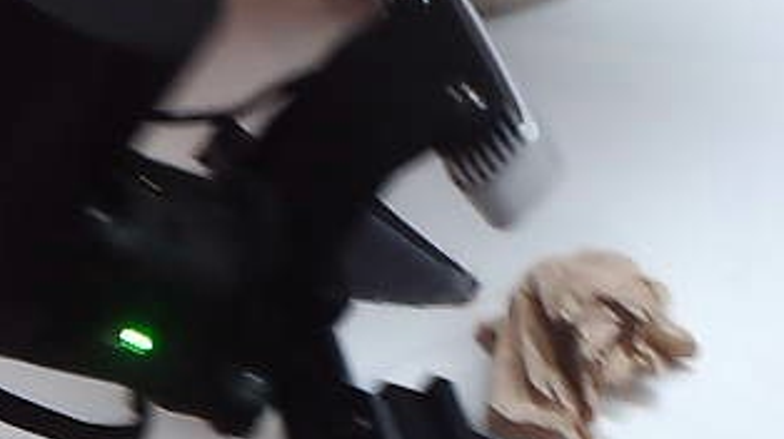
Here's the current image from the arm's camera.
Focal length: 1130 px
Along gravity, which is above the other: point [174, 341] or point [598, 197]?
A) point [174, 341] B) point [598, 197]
A
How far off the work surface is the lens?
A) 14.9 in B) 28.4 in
A
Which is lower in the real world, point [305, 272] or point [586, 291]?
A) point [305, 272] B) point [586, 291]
B
